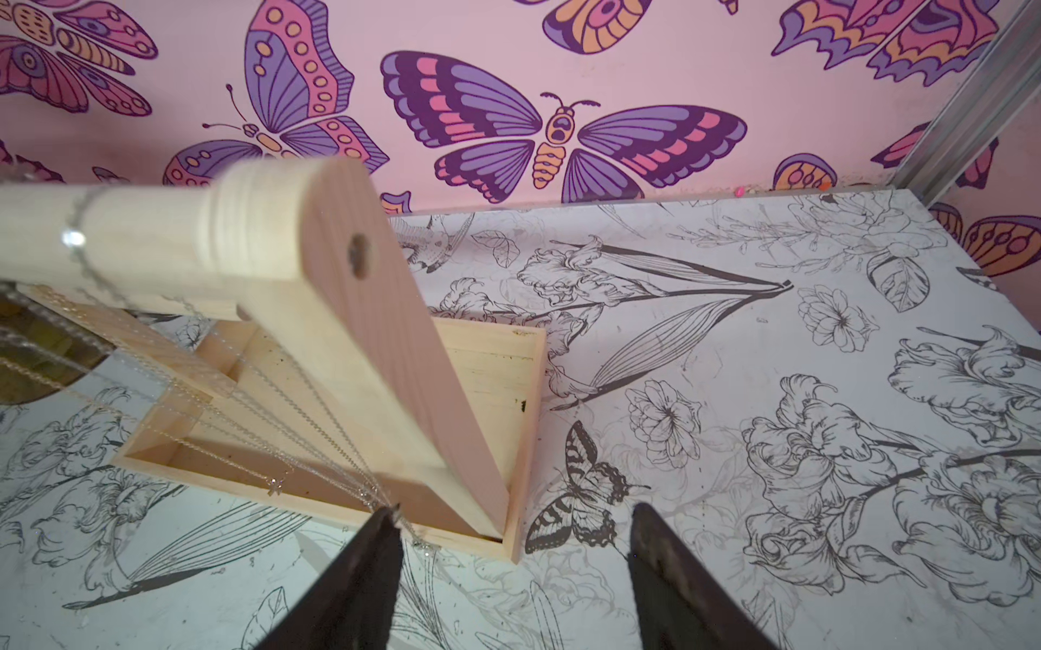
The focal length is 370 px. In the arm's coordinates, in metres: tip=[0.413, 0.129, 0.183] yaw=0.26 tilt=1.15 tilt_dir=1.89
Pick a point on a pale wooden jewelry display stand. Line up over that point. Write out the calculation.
Pale wooden jewelry display stand: at (276, 245)
Spot straight below the gripper: (546, 592)
Error right in the image ≈ -0.028 m
Error up in the image ≈ 0.023 m
Image right, in the arm's axes = (cos(yaw), sin(yaw)) = (cos(0.26), sin(0.26)) = (0.966, 0.257)
Image up, in the arm's axes = (-sin(yaw), cos(yaw)) = (-0.257, 0.966)
Move = error right × image right + error up × image up = -0.028 × (0.966, 0.257) + 0.023 × (-0.257, 0.966) = (-0.033, 0.015) m
Goal = tip + move = (0.413, 0.129) + (-0.033, 0.015) = (0.380, 0.144) m
Length of the move = √((-0.033)² + 0.015²) = 0.036 m
Lined up before the move (within 0.02 m)? 0.036 ≥ 0.02, so no
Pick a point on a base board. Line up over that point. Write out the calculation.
Base board: at (496, 355)
Spot straight below the gripper: (546, 592)
Error right in the image ≈ -0.036 m
Error up in the image ≈ 0.162 m
Image right, in the arm's axes = (cos(yaw), sin(yaw)) = (cos(0.26), sin(0.26)) = (0.966, 0.257)
Image up, in the arm's axes = (-sin(yaw), cos(yaw)) = (-0.257, 0.966)
Move = error right × image right + error up × image up = -0.036 × (0.966, 0.257) + 0.162 × (-0.257, 0.966) = (-0.076, 0.147) m
Goal = tip + move = (0.413, 0.129) + (-0.076, 0.147) = (0.337, 0.276) m
Length of the move = √((-0.076)² + 0.147²) = 0.165 m
Lined up before the move (within 0.02 m)? 0.165 ≥ 0.02, so no
